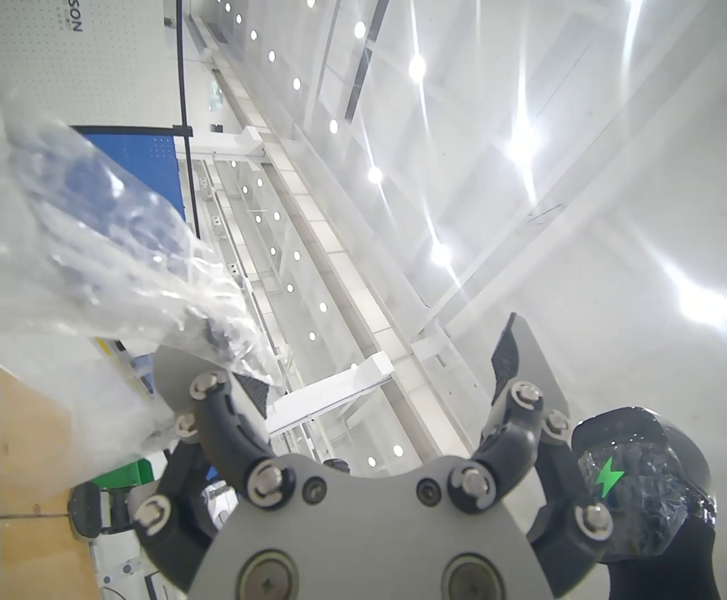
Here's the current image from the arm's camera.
camera-to-spot at pixel (456, 319) distance (inches)	157
farther target (the spot at pixel (515, 574), the spot at pixel (539, 427))	spot at pixel (539, 427)
Euclidean the spot at pixel (515, 574)–the spot at pixel (456, 319) (inches)	162
Euclidean the spot at pixel (488, 328)–the spot at pixel (178, 453) (inches)	155
the spot at pixel (429, 362) depth (inches)	170
